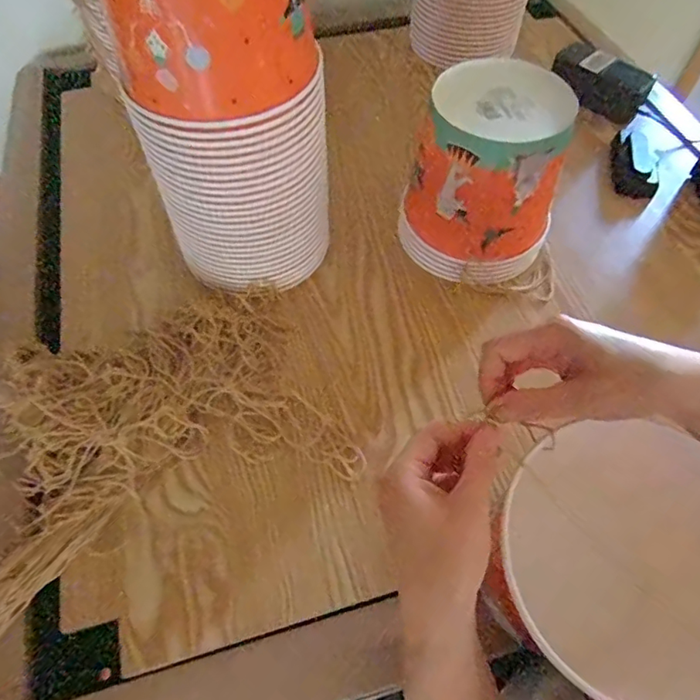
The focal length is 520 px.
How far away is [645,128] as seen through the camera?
0.665 m

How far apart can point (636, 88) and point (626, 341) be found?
54.9cm

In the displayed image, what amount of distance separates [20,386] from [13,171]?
0.481 meters

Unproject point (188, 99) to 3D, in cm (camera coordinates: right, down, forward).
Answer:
(-11.5, -17.8, 36.9)

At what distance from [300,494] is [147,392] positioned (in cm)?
16.4

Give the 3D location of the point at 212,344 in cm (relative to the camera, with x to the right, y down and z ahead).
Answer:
(-13.1, -0.5, 49.3)

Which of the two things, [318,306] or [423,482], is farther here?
[318,306]

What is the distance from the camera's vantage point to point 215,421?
463 mm

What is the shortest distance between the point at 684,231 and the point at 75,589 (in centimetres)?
71.0

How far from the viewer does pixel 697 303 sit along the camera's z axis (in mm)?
568

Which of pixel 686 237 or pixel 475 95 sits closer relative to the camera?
pixel 475 95

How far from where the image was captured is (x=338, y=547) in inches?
16.58

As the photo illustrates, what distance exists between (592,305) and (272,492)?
0.409 m

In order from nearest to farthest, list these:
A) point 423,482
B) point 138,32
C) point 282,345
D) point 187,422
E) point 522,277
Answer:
point 423,482 → point 138,32 → point 187,422 → point 282,345 → point 522,277

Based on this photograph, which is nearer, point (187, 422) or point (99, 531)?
point (99, 531)

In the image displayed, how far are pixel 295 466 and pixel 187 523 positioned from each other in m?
0.099

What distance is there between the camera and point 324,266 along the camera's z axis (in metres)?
0.569

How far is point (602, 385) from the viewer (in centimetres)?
30.6

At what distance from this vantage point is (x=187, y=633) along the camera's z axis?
388 millimetres

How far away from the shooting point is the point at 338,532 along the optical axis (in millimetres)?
426

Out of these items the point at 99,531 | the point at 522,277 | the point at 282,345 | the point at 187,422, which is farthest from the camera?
the point at 522,277

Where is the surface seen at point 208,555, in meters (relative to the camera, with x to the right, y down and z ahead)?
(-0.113, 0.165, 0.416)

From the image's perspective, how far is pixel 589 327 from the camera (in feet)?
1.013
